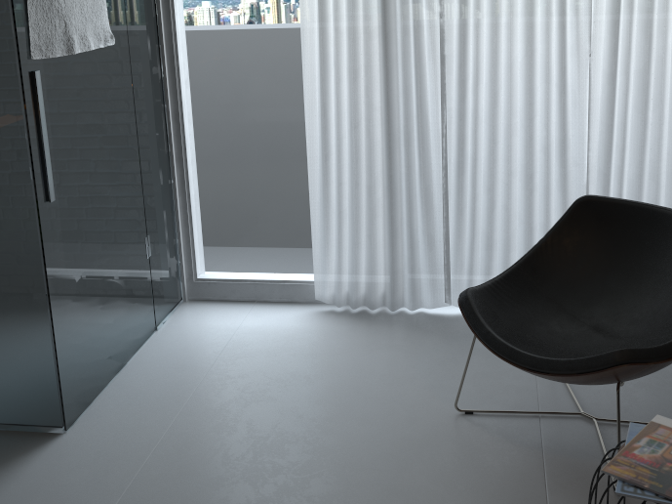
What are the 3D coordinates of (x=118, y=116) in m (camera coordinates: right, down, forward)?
(-0.88, -0.54, 3.45)

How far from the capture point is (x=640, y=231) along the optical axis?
3.10 meters

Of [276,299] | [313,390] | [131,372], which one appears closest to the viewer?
[313,390]

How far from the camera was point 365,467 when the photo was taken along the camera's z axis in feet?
9.38

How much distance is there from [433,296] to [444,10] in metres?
1.28

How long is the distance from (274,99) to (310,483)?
1.81 metres

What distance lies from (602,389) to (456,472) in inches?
30.3

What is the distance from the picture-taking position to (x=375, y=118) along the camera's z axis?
12.3 feet

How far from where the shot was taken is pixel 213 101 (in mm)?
3961

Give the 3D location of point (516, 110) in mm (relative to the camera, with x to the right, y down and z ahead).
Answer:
(774, -602, 3632)

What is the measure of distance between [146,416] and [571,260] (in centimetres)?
166

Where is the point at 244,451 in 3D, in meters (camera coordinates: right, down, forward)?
(-0.30, 0.66, 2.98)

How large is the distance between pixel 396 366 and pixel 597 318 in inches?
33.0

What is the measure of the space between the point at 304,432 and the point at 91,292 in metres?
0.96

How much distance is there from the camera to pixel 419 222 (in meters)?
3.87

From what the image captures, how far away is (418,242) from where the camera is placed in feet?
12.8

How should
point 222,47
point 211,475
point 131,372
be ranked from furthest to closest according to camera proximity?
1. point 222,47
2. point 131,372
3. point 211,475

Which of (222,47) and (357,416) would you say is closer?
(357,416)

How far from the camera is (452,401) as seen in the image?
127 inches

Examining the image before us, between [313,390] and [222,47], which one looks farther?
[222,47]

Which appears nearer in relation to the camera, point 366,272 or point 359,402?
point 359,402

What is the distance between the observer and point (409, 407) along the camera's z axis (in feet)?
10.5

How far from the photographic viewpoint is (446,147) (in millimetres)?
3708
